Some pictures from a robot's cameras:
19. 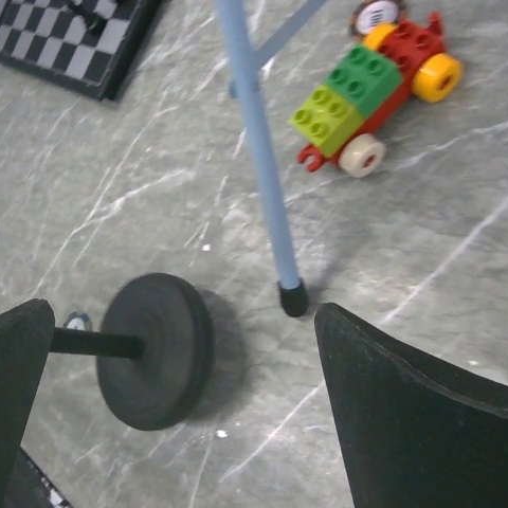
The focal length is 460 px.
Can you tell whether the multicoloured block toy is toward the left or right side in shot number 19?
right
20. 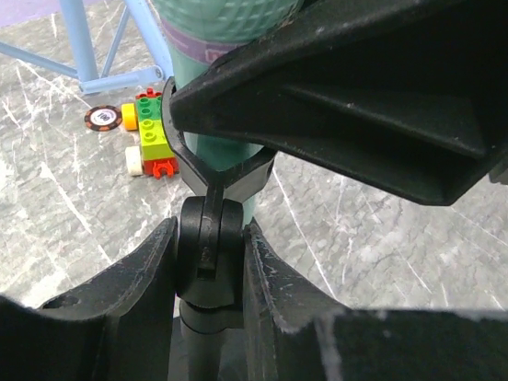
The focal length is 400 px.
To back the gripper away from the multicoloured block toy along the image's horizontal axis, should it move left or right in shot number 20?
right
